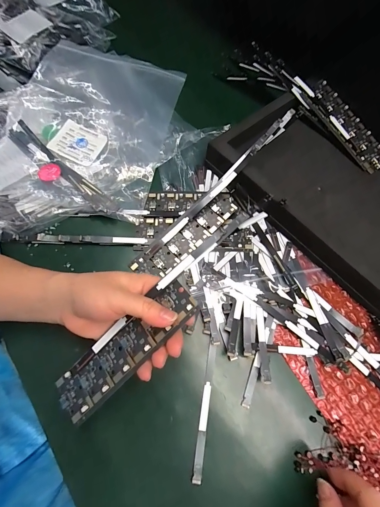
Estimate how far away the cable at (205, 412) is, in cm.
22.3
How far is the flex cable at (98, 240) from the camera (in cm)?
27.7
